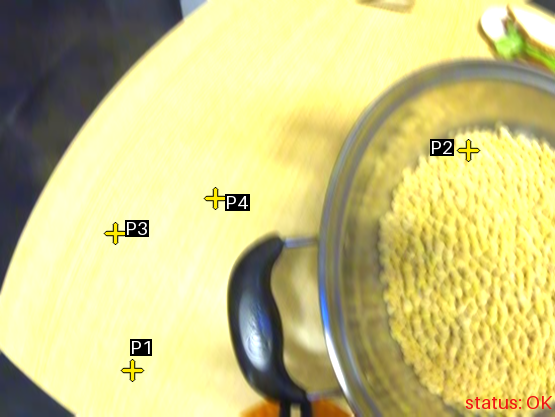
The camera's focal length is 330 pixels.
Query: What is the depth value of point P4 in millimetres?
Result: 216 mm
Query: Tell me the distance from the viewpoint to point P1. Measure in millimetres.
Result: 178 mm
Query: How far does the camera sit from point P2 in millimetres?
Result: 198 mm
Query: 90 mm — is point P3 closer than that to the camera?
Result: nope
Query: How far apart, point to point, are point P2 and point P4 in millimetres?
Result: 184 mm
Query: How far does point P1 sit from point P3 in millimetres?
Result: 112 mm
